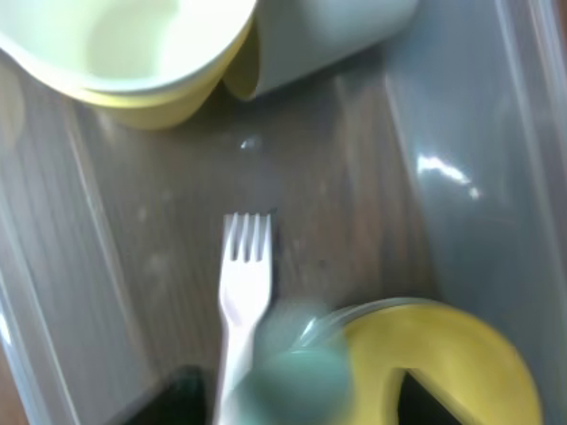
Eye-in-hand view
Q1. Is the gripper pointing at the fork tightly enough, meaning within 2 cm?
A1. no

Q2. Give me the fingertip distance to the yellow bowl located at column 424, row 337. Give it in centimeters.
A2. Distance is 10.5 cm.

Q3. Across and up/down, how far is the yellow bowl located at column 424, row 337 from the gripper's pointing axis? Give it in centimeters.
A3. Move the gripper 5.4 cm right and 4.2 cm down.

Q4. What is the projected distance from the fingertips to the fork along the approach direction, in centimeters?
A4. Around 13.0 cm forward.

